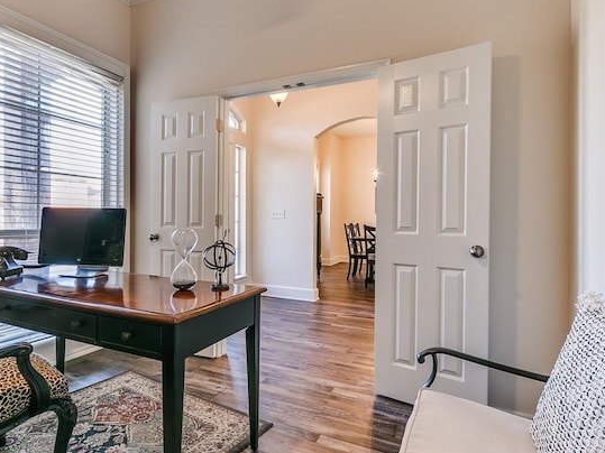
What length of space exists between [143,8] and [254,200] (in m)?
2.80

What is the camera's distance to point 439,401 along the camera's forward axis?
1.41 m

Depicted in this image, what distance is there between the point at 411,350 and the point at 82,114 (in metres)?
3.06

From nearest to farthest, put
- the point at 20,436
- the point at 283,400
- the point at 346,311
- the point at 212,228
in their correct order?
the point at 20,436 < the point at 283,400 < the point at 212,228 < the point at 346,311

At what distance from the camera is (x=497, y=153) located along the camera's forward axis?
218cm

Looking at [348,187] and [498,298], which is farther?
[348,187]

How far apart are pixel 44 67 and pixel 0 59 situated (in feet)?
1.03

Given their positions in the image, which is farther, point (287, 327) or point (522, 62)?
point (287, 327)

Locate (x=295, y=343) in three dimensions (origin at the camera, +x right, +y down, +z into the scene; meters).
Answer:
(-0.07, 1.05, 3.35)

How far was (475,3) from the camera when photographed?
2179mm

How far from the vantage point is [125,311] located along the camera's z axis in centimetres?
140

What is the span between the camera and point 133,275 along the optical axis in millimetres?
2179

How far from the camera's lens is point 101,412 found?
6.82 ft

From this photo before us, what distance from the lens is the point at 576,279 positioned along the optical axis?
198 centimetres

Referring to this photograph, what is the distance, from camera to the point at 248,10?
279 cm

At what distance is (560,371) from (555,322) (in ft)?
3.78

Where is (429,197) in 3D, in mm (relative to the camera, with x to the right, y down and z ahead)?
(752, -175, 2227)

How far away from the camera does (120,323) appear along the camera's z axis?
1.42 metres

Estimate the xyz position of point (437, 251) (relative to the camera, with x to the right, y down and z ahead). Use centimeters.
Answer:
(79, 15, 222)

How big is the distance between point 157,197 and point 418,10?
2415 millimetres

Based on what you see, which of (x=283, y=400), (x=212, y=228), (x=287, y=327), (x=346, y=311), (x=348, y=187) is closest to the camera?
(x=283, y=400)

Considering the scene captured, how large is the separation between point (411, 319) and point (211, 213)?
166 cm

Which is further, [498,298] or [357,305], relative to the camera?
[357,305]
